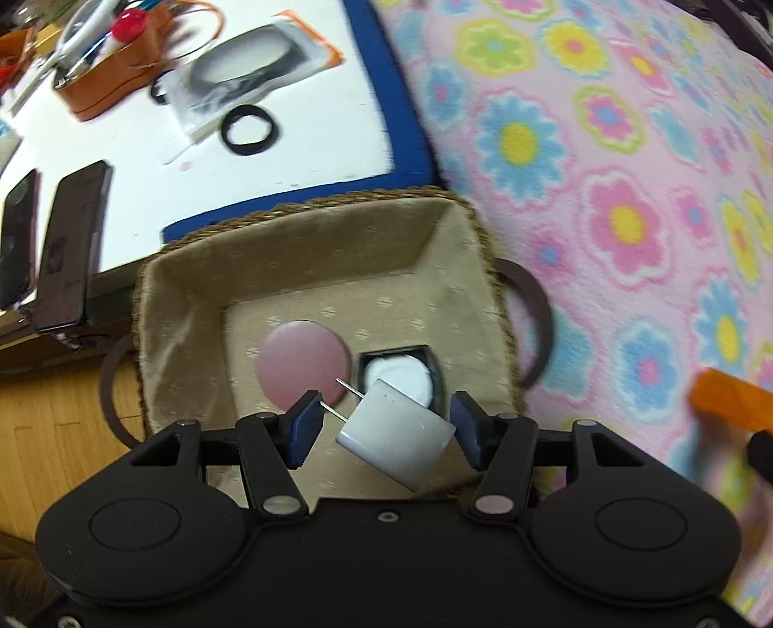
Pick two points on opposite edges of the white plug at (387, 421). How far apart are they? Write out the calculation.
True size ≈ 3.3 cm
Edge pixels: (363, 460), (404, 394)
Size in the image = √((404 - 363)² + (460 - 394)²) = 78 px
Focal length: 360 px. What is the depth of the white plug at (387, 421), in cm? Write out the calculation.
Depth = focal length × true size / size in the image = 360 × 3.3 / 78 = 15.2 cm
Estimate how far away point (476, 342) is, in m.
0.237
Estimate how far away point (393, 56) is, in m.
0.283
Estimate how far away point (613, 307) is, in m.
0.177
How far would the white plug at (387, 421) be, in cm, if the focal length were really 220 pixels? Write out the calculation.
Depth = focal length × true size / size in the image = 220 × 3.3 / 78 = 9.3 cm
